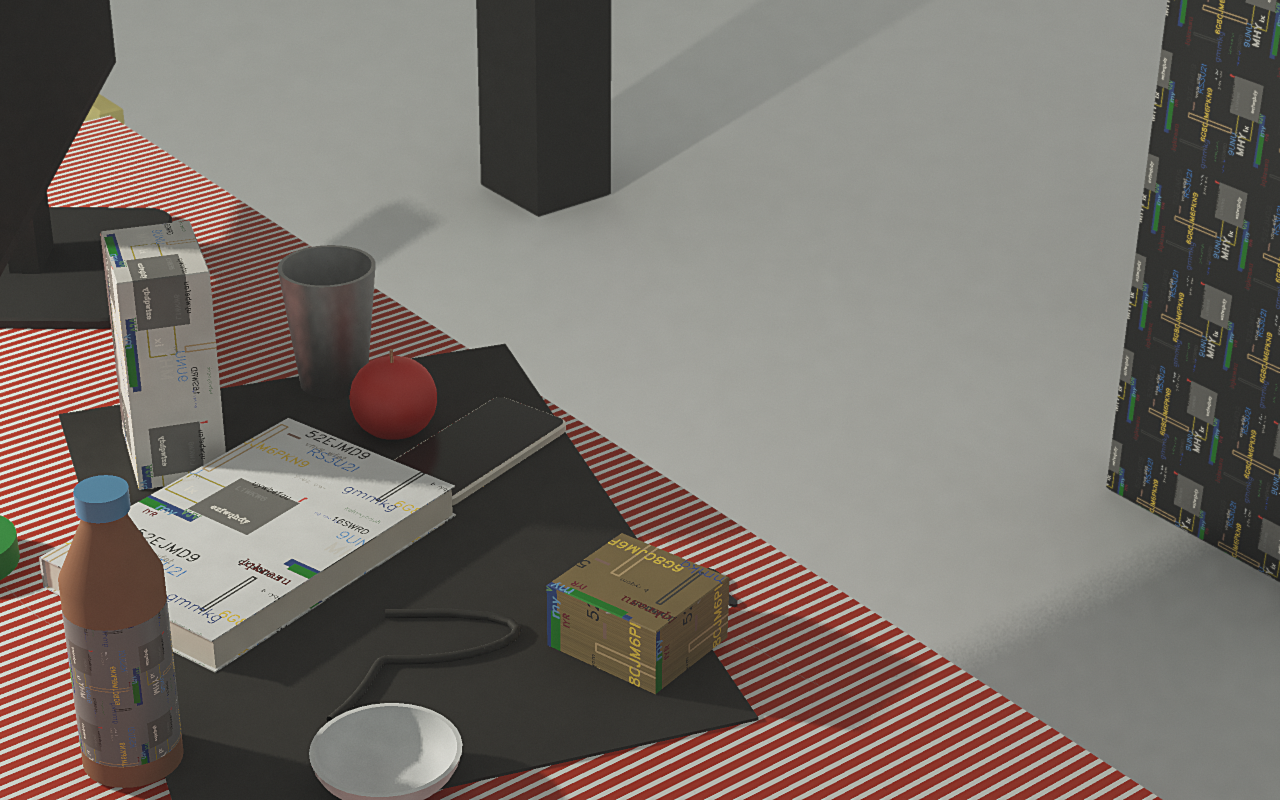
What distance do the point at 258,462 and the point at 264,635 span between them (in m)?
0.184

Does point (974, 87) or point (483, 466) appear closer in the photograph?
point (483, 466)

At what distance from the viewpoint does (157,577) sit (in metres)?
1.295

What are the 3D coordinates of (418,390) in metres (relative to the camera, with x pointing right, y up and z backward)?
(-0.161, 0.007, -1.667)

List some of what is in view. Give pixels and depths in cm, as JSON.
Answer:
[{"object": "bowl", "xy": [386, 753], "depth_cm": 136.2}, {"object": "cup", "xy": [328, 315], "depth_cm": 170.6}]

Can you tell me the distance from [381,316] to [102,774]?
2.029 ft

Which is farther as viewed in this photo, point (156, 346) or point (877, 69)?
point (877, 69)

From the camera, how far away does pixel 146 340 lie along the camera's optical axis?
5.171 feet

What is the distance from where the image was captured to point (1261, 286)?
9.962ft

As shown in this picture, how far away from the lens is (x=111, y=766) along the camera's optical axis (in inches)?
52.41

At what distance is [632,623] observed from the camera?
1.409 m

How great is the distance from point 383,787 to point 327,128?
3358 millimetres

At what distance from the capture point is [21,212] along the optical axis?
1818mm

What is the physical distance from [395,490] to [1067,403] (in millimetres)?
2193

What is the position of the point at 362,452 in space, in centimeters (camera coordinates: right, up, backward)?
(-19.7, -3.7, -163.1)

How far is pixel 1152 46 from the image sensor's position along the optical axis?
16.491 feet

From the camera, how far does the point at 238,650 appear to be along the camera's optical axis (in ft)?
4.769

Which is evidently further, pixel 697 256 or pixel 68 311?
pixel 697 256
